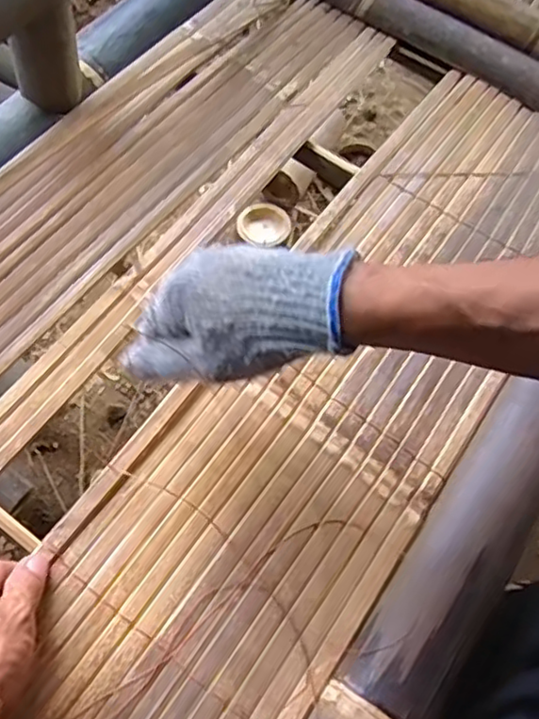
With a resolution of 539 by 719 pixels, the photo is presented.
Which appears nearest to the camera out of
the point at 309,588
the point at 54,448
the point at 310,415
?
the point at 309,588

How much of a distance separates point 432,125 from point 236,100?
19.4 cm

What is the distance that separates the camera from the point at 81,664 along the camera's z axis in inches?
16.23

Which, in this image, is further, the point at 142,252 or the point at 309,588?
the point at 142,252

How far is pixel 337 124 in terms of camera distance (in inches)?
40.39

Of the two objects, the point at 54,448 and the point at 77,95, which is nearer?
the point at 77,95

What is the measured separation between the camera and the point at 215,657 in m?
0.431

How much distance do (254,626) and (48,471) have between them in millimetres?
425

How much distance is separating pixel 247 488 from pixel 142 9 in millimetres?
485

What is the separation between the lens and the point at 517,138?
69.4cm

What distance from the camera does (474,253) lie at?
613mm

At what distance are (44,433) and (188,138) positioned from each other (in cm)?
40.9

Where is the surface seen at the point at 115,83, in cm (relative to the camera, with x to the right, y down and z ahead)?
(-15.2, -26.8, 62.0)

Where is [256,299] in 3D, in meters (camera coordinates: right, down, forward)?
(-0.009, -0.032, 0.353)

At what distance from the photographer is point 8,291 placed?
50.8cm

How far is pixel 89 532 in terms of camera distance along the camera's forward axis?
0.445m

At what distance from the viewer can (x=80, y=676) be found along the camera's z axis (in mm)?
410

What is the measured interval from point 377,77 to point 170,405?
85.0cm

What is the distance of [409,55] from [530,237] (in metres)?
0.260

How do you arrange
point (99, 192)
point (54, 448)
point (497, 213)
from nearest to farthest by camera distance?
point (99, 192), point (497, 213), point (54, 448)

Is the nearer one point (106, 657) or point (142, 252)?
point (106, 657)

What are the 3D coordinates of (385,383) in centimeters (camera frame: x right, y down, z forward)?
(8.8, 1.8, 53.5)

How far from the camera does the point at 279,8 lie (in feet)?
2.313
